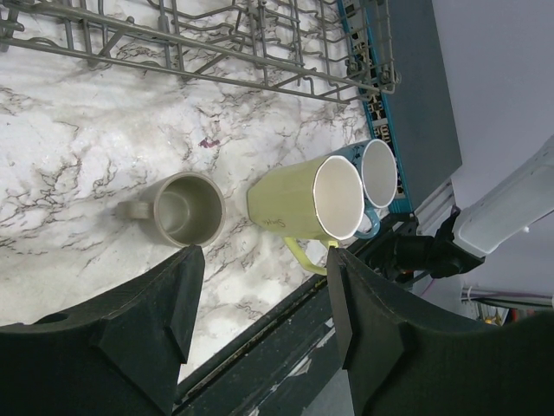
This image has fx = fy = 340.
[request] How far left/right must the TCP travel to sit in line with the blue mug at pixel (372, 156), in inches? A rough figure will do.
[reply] 5 in right, more or less.
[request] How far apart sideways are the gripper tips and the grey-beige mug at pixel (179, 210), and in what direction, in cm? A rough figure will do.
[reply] About 9 cm left.
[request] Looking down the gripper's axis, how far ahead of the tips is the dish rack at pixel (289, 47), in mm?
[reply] Approx. 375 mm.
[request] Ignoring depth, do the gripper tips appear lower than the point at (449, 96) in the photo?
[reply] Yes.
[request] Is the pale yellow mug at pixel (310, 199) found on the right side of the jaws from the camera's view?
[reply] yes
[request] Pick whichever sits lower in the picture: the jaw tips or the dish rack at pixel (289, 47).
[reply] In the picture, the jaw tips appear lower than the dish rack at pixel (289, 47).
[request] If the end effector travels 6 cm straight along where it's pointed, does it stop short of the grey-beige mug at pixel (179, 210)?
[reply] yes
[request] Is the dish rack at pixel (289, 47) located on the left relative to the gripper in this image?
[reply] no
